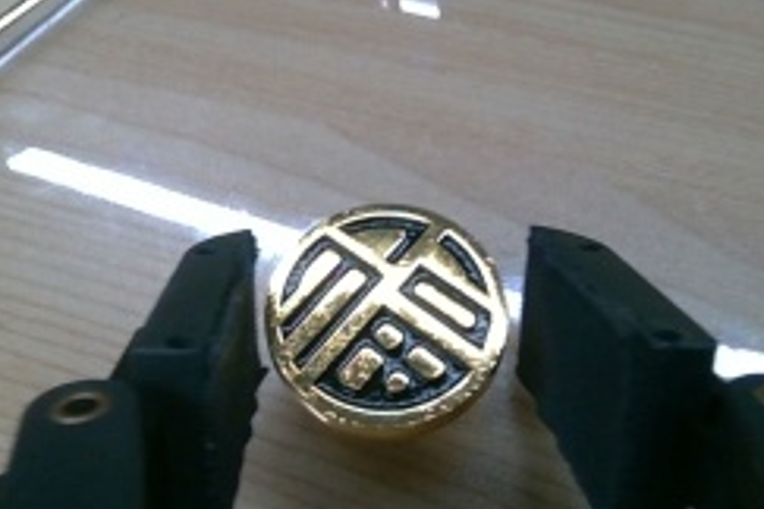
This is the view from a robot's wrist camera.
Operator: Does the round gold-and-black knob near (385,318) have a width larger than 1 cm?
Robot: yes
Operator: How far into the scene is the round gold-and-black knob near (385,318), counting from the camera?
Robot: around 0.083 m
